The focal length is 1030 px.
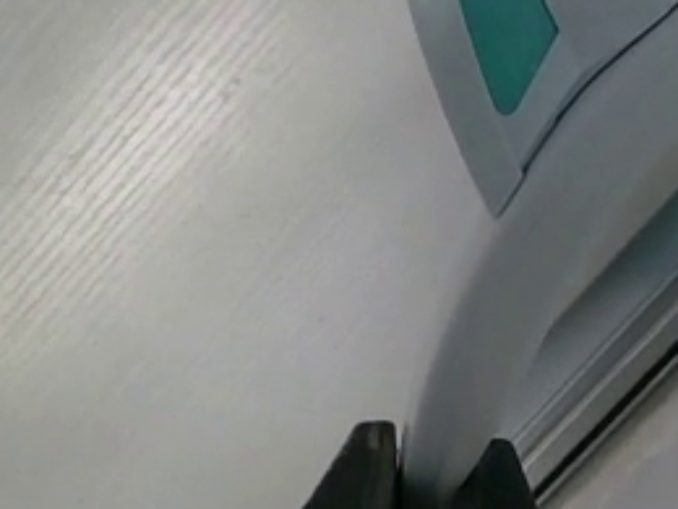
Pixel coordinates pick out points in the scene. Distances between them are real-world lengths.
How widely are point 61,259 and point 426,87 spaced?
0.392ft

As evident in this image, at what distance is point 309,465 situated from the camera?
333mm

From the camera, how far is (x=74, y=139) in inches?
12.18

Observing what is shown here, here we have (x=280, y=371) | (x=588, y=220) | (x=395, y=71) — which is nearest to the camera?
(x=588, y=220)

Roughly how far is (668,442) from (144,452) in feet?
0.56

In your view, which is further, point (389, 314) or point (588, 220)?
point (389, 314)

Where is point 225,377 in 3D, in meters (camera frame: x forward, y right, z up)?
(0.326, -0.034, -0.039)

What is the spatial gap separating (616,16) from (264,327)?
0.23 metres

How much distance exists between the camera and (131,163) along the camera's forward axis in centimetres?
31.1

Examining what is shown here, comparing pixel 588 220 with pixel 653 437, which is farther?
pixel 653 437

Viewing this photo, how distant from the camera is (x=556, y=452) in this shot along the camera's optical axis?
0.33 metres

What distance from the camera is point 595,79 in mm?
110

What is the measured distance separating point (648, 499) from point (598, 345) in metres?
0.06

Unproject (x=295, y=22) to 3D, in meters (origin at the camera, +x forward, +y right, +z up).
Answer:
(0.299, -0.011, 0.065)

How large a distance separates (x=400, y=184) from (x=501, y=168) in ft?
0.64

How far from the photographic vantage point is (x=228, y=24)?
30.0cm

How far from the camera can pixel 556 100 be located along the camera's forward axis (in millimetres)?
112

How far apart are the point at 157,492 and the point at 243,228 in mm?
92

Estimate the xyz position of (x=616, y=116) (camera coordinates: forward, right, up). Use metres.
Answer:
(0.110, 0.030, 0.015)

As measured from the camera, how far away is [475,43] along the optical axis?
11.3cm

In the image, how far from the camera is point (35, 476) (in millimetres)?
335

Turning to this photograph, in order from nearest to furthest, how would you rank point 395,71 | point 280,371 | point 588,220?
point 588,220, point 395,71, point 280,371

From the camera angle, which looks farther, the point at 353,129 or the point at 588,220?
the point at 353,129
